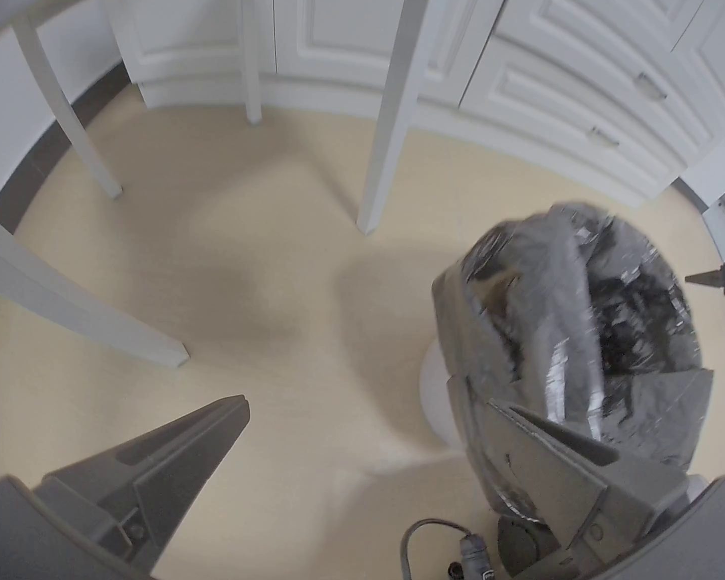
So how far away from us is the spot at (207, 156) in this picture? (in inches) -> 16.9 inches
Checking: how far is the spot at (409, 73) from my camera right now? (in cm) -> 17.9 centimetres
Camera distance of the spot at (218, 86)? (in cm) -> 45.4 centimetres
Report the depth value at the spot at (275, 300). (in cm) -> 34.8 centimetres
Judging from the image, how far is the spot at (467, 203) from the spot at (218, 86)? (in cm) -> 62.3 centimetres
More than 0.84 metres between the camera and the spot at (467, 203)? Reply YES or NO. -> NO
